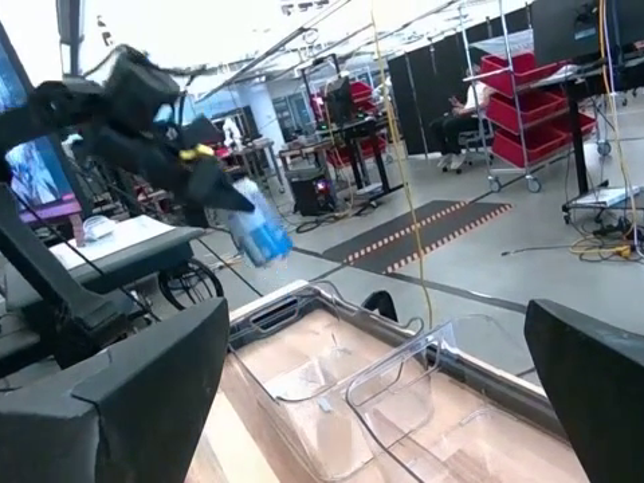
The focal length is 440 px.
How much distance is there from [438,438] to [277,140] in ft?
17.68

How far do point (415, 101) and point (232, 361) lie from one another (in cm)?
536.5

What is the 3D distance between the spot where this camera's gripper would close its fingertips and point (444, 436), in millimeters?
386

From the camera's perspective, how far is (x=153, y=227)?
132.3 centimetres

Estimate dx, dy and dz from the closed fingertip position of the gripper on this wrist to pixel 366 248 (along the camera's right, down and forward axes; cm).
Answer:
(37.5, 4.5, 365.8)

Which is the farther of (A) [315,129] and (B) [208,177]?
(A) [315,129]

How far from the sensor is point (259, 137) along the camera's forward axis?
218.08 inches

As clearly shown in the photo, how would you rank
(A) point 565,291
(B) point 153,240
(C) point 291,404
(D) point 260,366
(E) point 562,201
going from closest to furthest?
(C) point 291,404 → (D) point 260,366 → (B) point 153,240 → (A) point 565,291 → (E) point 562,201

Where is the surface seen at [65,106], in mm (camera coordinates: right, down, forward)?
(-299, -157, 513)

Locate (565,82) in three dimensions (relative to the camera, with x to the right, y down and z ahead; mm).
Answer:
(1627, -1063, 2857)

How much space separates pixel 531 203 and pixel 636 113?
1.02m

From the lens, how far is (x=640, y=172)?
317.2 centimetres

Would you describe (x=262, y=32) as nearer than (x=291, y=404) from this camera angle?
No

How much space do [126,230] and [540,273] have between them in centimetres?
223.4

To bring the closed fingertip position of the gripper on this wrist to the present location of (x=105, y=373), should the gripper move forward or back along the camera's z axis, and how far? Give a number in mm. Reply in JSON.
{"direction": "back", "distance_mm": 40}

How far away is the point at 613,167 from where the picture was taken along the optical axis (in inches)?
137.40

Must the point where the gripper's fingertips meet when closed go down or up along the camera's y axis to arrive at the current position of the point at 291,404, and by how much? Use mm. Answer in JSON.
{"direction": "down", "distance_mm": 191}

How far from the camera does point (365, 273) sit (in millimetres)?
3245

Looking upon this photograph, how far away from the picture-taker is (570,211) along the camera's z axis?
10.448 ft

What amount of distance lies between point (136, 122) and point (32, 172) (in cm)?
69.3

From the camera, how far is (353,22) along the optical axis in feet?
17.63

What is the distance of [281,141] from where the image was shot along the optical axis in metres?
5.58

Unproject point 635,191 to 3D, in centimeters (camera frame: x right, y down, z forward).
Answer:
(207.9, -33.4, 281.7)

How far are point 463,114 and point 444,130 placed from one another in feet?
1.01

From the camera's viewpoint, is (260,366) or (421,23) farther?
(421,23)

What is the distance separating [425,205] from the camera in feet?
15.08

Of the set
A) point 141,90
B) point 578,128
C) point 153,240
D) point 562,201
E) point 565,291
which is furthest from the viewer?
point 562,201
